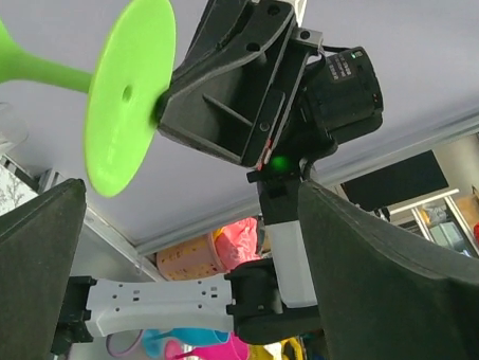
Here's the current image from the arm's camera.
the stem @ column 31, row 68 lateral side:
Left
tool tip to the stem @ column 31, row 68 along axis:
4 cm
